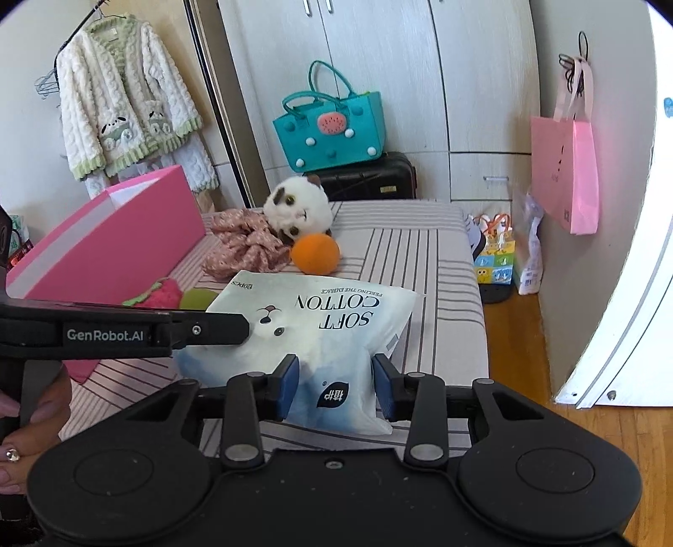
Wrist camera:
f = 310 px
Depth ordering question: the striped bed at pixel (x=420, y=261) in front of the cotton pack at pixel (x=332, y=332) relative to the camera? No.
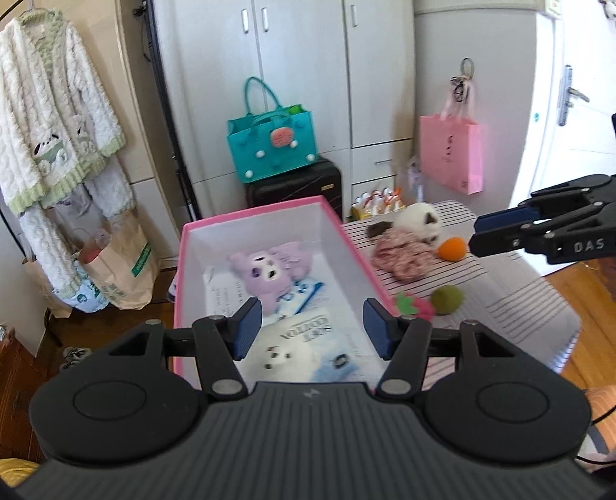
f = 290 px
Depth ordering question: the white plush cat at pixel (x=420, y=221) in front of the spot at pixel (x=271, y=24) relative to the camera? Yes.
